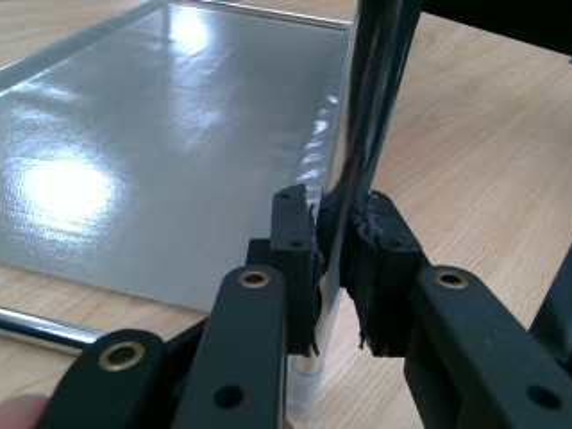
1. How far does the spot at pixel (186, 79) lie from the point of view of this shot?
33.6 cm
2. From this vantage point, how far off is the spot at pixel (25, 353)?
14.4 cm
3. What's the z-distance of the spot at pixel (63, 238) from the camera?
18.8 cm
